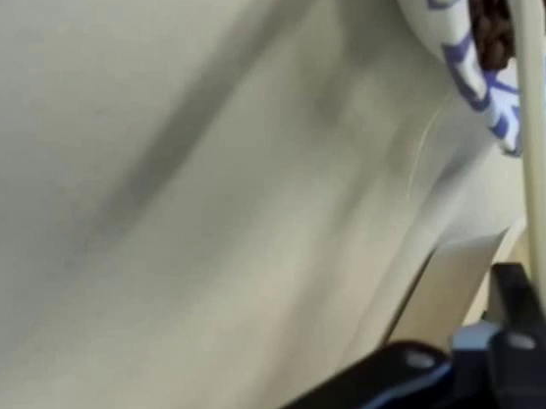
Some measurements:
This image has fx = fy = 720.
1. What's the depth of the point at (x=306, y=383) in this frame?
roughly 21.0 cm
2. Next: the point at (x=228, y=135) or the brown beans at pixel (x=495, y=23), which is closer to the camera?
the point at (x=228, y=135)
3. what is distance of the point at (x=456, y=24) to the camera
roughly 14.6 cm
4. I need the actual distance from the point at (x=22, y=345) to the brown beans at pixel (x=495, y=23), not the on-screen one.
roughly 15.5 cm
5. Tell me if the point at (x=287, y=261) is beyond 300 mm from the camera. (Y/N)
N
